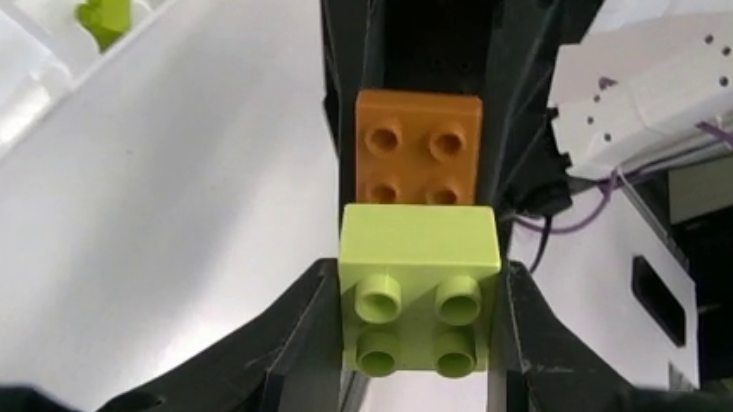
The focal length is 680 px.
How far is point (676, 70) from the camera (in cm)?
52.0
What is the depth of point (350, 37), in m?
0.200
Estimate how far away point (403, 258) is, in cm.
13.3
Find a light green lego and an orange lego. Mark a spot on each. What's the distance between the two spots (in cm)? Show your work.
Light green lego: at (106, 7), depth ~ 42.3 cm
Orange lego: at (417, 137), depth ~ 17.6 cm
Offset across the image ~ 22.6 cm
Depth offset = 42.3 - 17.6 = 24.7 cm
Straight-line distance = sqrt(offset across the image**2 + depth offset**2) = sqrt(22.6**2 + 24.7**2) = 33.5 cm
